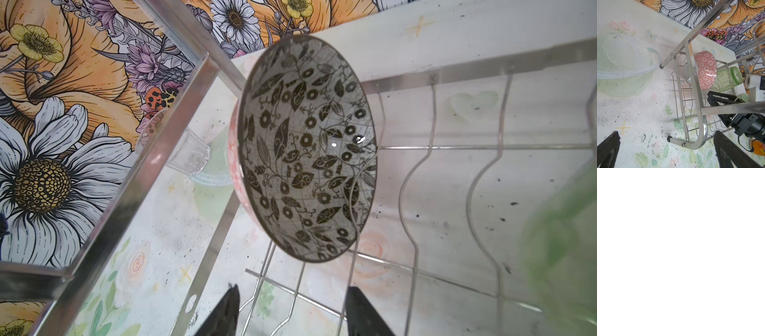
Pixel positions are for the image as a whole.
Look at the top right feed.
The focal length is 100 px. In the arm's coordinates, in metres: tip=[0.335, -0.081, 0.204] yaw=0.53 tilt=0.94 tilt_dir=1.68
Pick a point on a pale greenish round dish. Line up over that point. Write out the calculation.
Pale greenish round dish: at (616, 59)
Spot straight below the gripper: (629, 128)
Offset right in the image ≈ -0.058 m
Offset up in the image ≈ 0.173 m
Image right, in the arm's axes = (cos(yaw), sin(yaw)) = (cos(0.53), sin(0.53)) = (0.863, 0.506)
Image up, in the arm's axes = (-sin(yaw), cos(yaw)) = (-0.506, 0.863)
Move = offset right · image right + offset up · image up = -0.058 · (0.863, 0.506) + 0.173 · (-0.506, 0.863) = (-0.138, 0.120) m
Target = tip + move = (0.335, -0.081) + (-0.138, 0.120) = (0.197, 0.039) m
Length of the move = √((-0.138)² + 0.120²) = 0.183 m
Lined up to begin with (within 0.02 m)? 0.183 ≥ 0.02, so no
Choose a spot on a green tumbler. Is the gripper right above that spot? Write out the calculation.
Green tumbler: at (728, 78)
Spot straight below the gripper: (629, 128)
Offset right in the image ≈ 0.284 m
Offset up in the image ≈ 0.143 m
Image right, in the arm's axes = (cos(yaw), sin(yaw)) = (cos(0.53), sin(0.53)) = (0.863, 0.506)
Image up, in the arm's axes = (-sin(yaw), cos(yaw)) = (-0.506, 0.863)
Move = offset right · image right + offset up · image up = 0.284 · (0.863, 0.506) + 0.143 · (-0.506, 0.863) = (0.173, 0.267) m
Target = tip + move = (0.335, -0.081) + (0.173, 0.267) = (0.508, 0.186) m
Length of the move = √(0.173² + 0.267²) = 0.318 m
Lined up (within 0.02 m)? 0.318 ≥ 0.02, so no
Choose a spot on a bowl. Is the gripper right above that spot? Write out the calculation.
Bowl: at (705, 71)
Spot straight below the gripper: (629, 128)
Offset right in the image ≈ 0.151 m
Offset up in the image ≈ 0.129 m
Image right, in the arm's axes = (cos(yaw), sin(yaw)) = (cos(0.53), sin(0.53)) = (0.863, 0.506)
Image up, in the arm's axes = (-sin(yaw), cos(yaw)) = (-0.506, 0.863)
Move = offset right · image right + offset up · image up = 0.151 · (0.863, 0.506) + 0.129 · (-0.506, 0.863) = (0.065, 0.188) m
Target = tip + move = (0.335, -0.081) + (0.065, 0.188) = (0.400, 0.107) m
Length of the move = √(0.065² + 0.188²) = 0.199 m
Lined up (within 0.02 m)? 0.199 ≥ 0.02, so no
